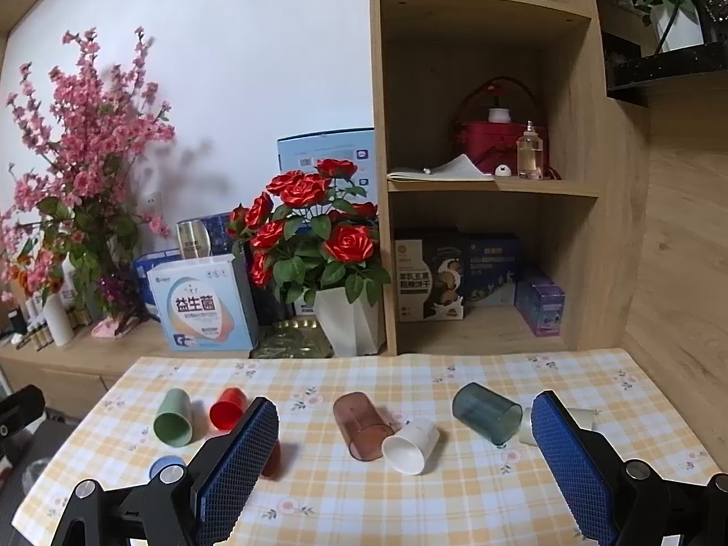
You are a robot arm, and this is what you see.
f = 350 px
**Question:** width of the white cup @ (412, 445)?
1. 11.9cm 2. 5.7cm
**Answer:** 2

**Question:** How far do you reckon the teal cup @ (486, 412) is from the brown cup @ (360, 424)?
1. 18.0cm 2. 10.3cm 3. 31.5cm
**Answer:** 1

